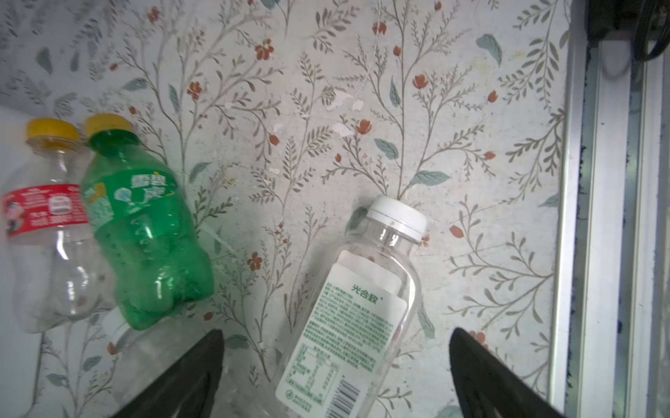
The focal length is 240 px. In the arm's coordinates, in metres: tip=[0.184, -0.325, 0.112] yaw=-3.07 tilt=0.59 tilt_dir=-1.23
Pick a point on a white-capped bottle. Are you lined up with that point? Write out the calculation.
White-capped bottle: at (352, 325)
Going straight down, the gripper lands at: (349, 302)
Offset right in the image ≈ 0.002 m
Offset up in the image ≈ -0.014 m
Image right, in the arm's axes = (cos(yaw), sin(yaw)) = (cos(-3.07), sin(-3.07)) = (-0.997, -0.072)
Image up, in the arm's axes = (-sin(yaw), cos(yaw)) = (0.072, -0.997)
Move = offset right × image right + offset up × image up = 0.002 × (-0.997, -0.072) + (-0.014) × (0.072, -0.997) = (-0.003, 0.014) m
Target = tip + move = (0.184, -0.325) + (-0.003, 0.014) = (0.181, -0.311) m
Distance to move = √((-0.003)² + 0.014²) = 0.014 m
Lined up (within 0.02 m)? 0.014 < 0.02, so yes
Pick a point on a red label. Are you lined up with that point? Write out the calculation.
Red label: at (64, 212)
Going straight down, the gripper lands at: (349, 302)
Offset right in the image ≈ -0.212 m
Offset up in the image ≈ 0.056 m
Image right, in the arm's axes = (cos(yaw), sin(yaw)) = (cos(-3.07), sin(-3.07)) = (-0.997, -0.072)
Image up, in the arm's axes = (-sin(yaw), cos(yaw)) = (0.072, -0.997)
Move = offset right × image right + offset up × image up = -0.212 × (-0.997, -0.072) + 0.056 × (0.072, -0.997) = (0.215, -0.041) m
Target = tip + move = (0.184, -0.325) + (0.215, -0.041) = (0.399, -0.366) m
Distance to move = √(0.215² + (-0.041)²) = 0.219 m
Lined up (within 0.02 m)? 0.219 ≥ 0.02, so no
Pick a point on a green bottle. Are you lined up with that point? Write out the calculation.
Green bottle: at (140, 221)
Going straight down, the gripper lands at: (349, 302)
Offset right in the image ≈ -0.141 m
Offset up in the image ≈ 0.049 m
Image right, in the arm's axes = (cos(yaw), sin(yaw)) = (cos(-3.07), sin(-3.07)) = (-0.997, -0.072)
Image up, in the arm's axes = (-sin(yaw), cos(yaw)) = (0.072, -0.997)
Move = offset right × image right + offset up × image up = -0.141 × (-0.997, -0.072) + 0.049 × (0.072, -0.997) = (0.144, -0.039) m
Target = tip + move = (0.184, -0.325) + (0.144, -0.039) = (0.328, -0.364) m
Distance to move = √(0.144² + (-0.039)²) = 0.149 m
Lined up (within 0.02 m)? 0.149 ≥ 0.02, so no
